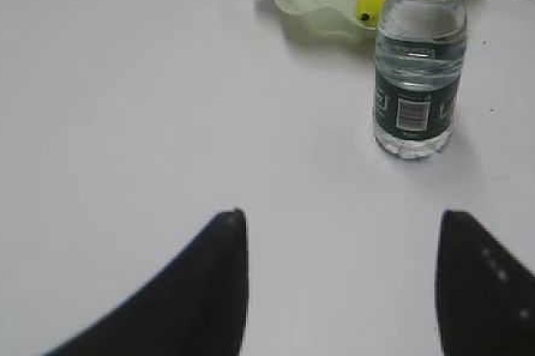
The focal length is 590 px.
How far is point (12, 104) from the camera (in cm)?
48.8
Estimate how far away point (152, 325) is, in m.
0.077
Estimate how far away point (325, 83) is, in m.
0.491
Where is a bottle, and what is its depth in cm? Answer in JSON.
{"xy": [420, 44], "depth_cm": 35.3}
